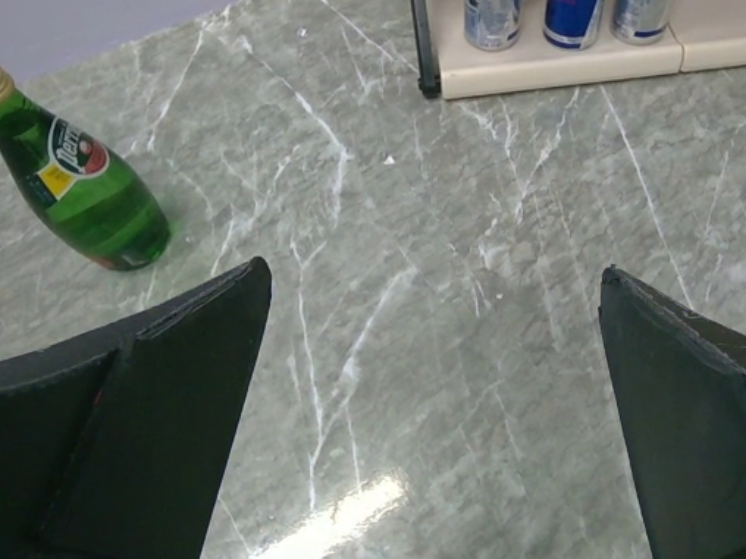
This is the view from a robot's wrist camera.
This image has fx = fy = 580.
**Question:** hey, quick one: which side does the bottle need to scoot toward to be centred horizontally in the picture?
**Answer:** Right

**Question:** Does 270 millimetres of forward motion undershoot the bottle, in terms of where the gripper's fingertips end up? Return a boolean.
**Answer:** False

